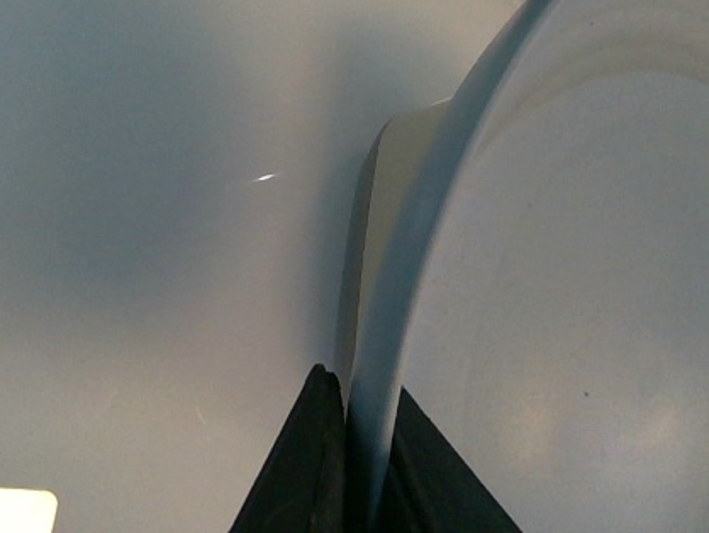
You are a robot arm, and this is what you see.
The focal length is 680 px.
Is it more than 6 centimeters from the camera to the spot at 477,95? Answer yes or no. yes
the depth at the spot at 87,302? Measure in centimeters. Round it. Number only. 34
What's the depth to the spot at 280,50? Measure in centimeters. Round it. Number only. 45
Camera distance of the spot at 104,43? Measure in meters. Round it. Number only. 0.36
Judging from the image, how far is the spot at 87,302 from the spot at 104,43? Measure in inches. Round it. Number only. 6
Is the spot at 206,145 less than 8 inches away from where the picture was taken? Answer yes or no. no
